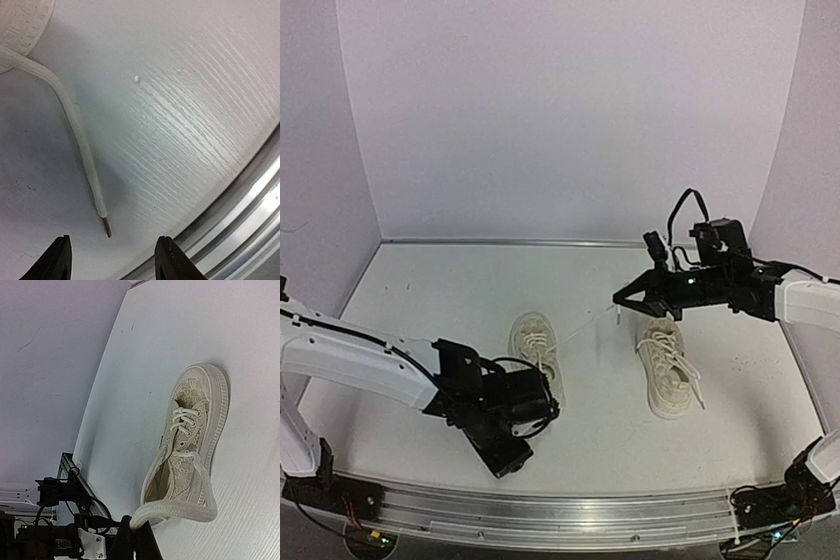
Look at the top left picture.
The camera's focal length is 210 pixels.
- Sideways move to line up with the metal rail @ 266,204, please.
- right 11.0 cm
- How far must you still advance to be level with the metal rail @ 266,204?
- roughly 2.5 cm
